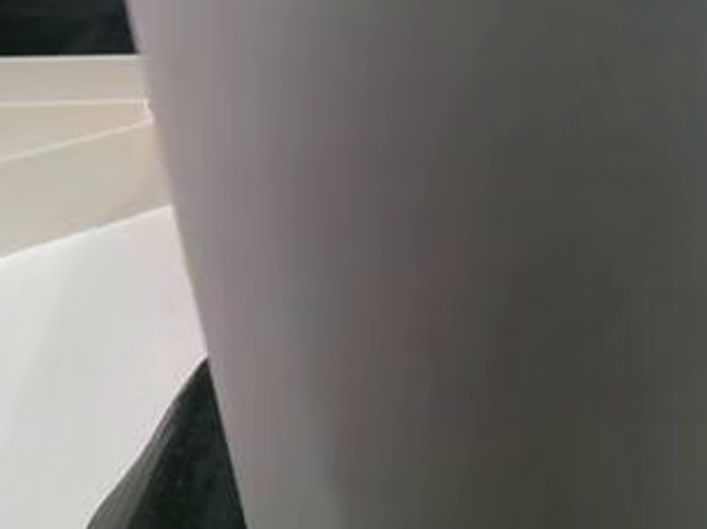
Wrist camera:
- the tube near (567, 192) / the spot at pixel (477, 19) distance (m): 0.010
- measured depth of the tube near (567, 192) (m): 0.049
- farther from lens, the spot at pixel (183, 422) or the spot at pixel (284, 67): spot at pixel (183, 422)
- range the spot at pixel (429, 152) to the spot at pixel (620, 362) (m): 0.017
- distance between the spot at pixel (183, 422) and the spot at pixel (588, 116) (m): 0.039
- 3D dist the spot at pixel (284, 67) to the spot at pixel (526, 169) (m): 0.014
